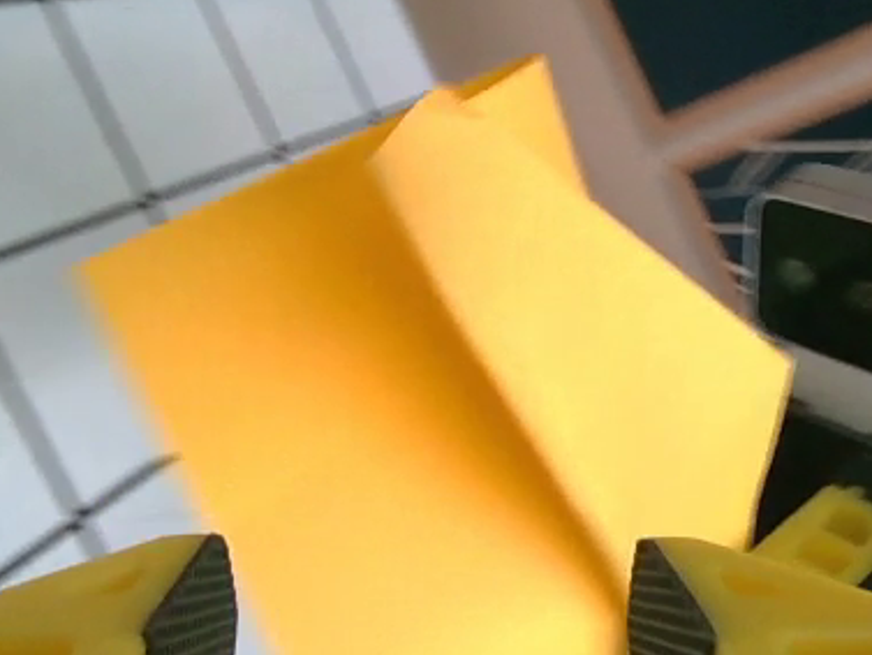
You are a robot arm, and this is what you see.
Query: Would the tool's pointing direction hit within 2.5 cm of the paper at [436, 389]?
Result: Yes.
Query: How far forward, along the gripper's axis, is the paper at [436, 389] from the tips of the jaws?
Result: The along-axis distance from the fingertips to the paper at [436, 389] works out to 0.049 m.
